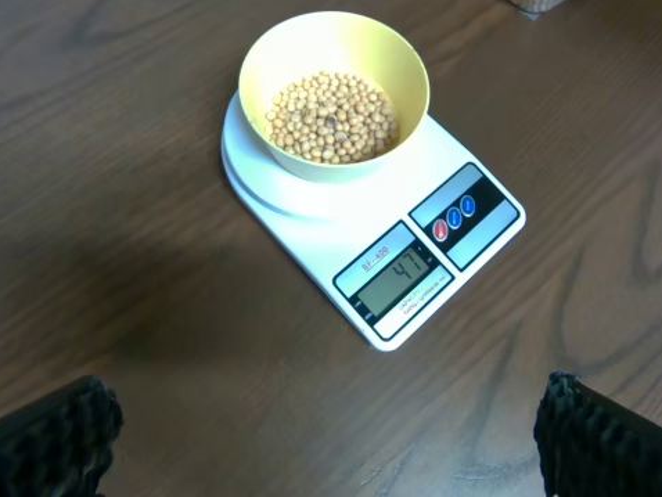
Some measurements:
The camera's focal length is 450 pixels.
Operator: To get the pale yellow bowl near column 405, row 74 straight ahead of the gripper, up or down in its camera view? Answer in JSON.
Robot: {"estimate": "up"}
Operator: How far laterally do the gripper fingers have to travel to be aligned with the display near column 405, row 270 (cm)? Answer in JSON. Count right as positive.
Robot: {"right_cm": 5.0}
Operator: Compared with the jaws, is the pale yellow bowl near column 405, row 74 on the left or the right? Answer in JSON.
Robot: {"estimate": "right"}
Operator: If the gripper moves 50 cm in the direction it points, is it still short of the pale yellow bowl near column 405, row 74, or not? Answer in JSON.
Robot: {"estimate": false}
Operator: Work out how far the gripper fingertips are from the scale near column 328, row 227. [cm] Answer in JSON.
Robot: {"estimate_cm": 21.9}
